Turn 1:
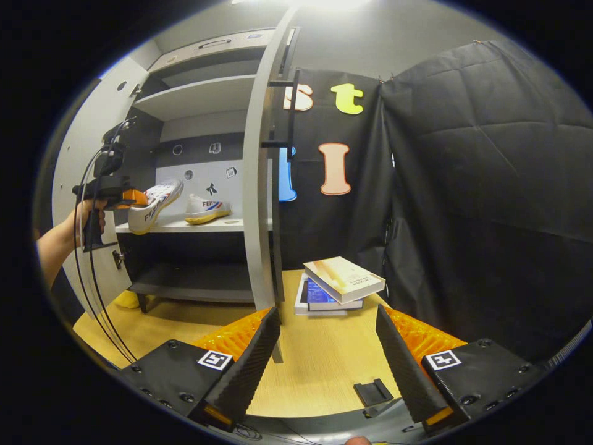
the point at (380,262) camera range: 1131 millimetres
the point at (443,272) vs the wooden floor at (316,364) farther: the point at (443,272)
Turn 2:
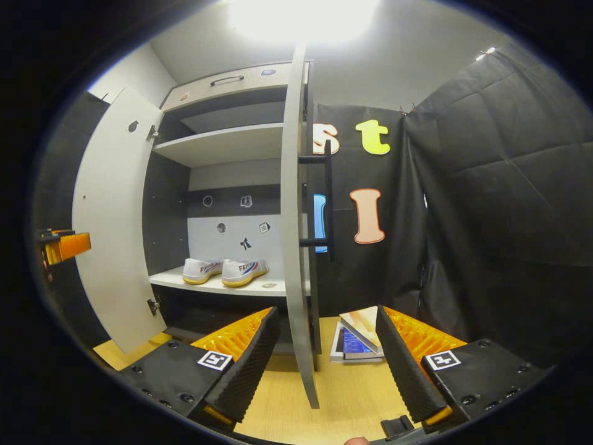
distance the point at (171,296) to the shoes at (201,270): 266 millimetres
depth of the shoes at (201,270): 468 millimetres
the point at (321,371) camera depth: 505 millimetres
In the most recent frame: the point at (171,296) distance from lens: 566 millimetres
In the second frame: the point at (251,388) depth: 70 millimetres
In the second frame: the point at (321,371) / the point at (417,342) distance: 654 millimetres
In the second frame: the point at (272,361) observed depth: 560 millimetres
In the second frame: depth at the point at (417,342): 76 millimetres
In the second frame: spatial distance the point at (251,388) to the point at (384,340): 91 millimetres
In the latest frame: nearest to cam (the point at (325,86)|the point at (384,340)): the point at (384,340)
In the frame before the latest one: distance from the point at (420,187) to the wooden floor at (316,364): 883 millimetres
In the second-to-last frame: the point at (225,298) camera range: 476 millimetres
